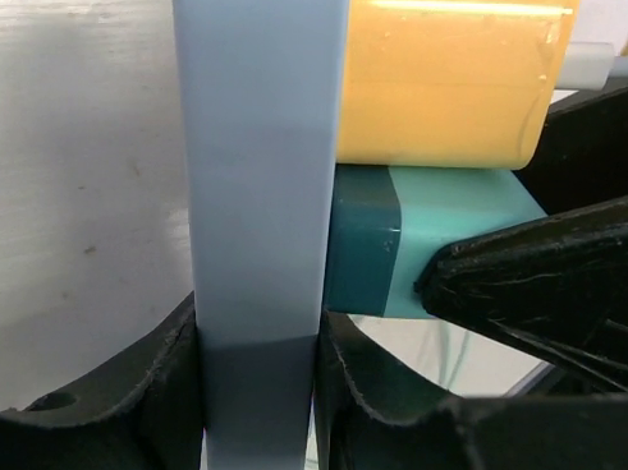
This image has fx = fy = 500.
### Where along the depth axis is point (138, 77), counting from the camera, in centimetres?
Point (138, 77) sits about 15.6 centimetres away.

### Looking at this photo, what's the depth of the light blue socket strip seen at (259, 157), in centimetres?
Maybe 8.1 centimetres.

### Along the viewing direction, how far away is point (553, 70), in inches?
It's 3.7 inches away.

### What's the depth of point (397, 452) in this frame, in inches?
It's 1.6 inches away.

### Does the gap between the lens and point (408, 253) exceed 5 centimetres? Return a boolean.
true

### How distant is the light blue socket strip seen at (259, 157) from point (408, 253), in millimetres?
Roughly 36 millimetres in a straight line.

